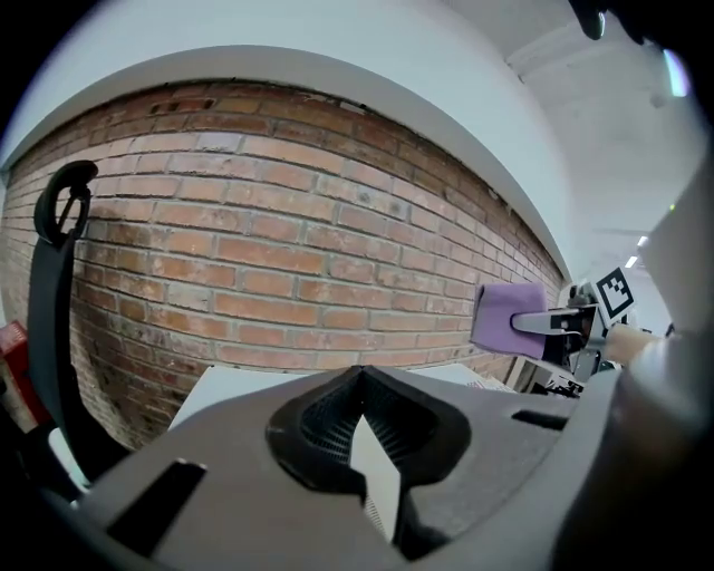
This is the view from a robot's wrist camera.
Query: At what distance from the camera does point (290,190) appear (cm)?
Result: 31.9cm
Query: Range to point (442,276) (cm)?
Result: 49.1cm
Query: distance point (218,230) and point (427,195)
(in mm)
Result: 532mm
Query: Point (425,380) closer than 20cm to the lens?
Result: yes
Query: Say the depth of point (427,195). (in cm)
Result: 43.3cm
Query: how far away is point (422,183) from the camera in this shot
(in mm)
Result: 422mm
